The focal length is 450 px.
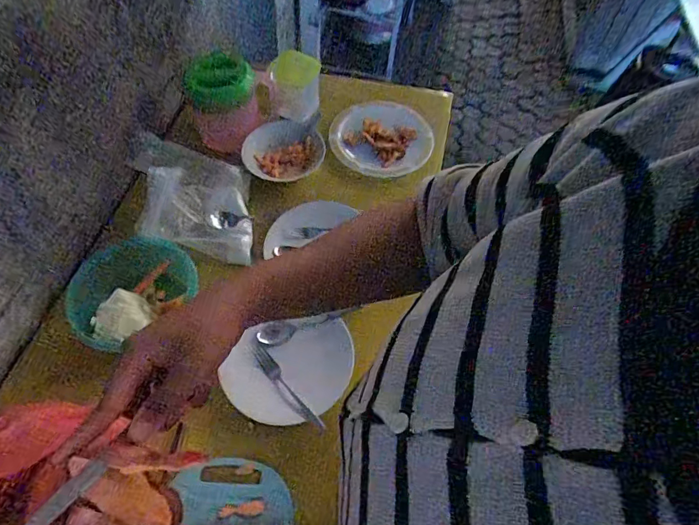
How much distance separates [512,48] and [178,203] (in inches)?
22.07

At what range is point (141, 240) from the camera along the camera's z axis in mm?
724

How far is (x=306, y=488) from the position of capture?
1.900 feet

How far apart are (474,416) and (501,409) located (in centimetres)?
1.6

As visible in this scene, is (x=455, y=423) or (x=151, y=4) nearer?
(x=455, y=423)

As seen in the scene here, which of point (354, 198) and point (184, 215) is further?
point (354, 198)

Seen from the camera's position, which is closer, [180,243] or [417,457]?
[417,457]

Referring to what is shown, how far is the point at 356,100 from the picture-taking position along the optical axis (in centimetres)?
97.8

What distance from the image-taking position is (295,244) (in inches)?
31.19

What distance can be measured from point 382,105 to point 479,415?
2.699ft

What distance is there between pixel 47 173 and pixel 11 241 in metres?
0.11

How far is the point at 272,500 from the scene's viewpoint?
0.58 meters

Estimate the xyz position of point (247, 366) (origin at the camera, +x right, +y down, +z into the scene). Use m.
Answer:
(-0.153, 0.155, 0.661)

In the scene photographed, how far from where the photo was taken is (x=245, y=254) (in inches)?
30.68

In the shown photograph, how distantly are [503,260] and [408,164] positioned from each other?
639mm

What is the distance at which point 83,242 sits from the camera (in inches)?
26.80

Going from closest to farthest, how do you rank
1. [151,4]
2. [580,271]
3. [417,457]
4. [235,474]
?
1. [580,271]
2. [417,457]
3. [235,474]
4. [151,4]

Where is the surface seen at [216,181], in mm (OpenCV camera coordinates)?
(-241, -146, 798)

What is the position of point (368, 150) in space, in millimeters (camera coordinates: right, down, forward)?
(38, -225, 892)

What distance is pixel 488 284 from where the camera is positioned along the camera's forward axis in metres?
0.26

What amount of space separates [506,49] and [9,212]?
0.70m

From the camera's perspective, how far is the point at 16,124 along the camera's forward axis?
611 mm

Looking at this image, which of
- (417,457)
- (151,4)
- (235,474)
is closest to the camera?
(417,457)
